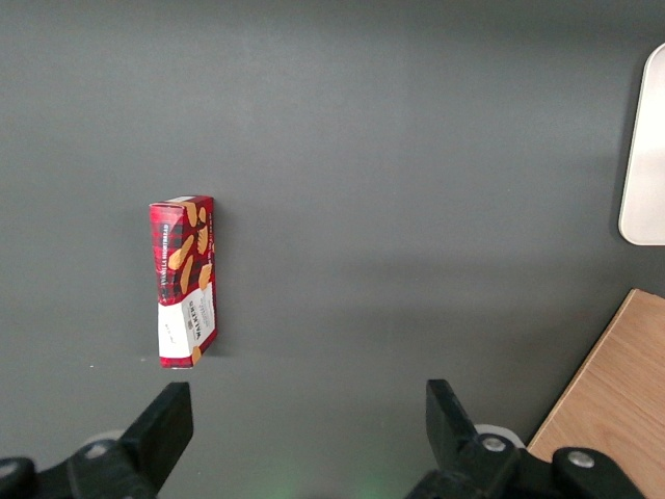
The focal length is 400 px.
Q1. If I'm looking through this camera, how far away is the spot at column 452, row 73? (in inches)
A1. 19.7 in

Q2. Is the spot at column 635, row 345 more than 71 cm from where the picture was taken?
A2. no

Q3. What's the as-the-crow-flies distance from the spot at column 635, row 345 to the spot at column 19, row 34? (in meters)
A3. 0.864 m

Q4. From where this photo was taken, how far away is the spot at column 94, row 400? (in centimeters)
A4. 59.6 cm

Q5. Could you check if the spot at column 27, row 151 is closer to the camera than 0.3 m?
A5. no

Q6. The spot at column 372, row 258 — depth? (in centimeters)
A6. 55.6 cm

